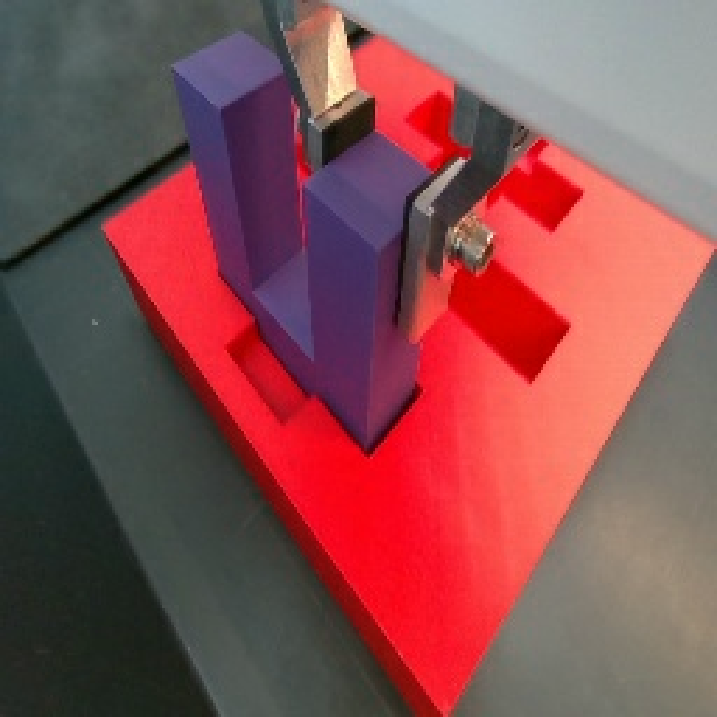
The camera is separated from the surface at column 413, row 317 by 128 mm.
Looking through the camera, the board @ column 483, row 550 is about 155 mm away.
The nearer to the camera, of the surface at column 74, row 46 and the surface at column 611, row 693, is the surface at column 611, row 693.
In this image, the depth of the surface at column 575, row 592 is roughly 199 mm.
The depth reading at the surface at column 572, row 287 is 208 mm.
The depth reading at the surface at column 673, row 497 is 218 mm.
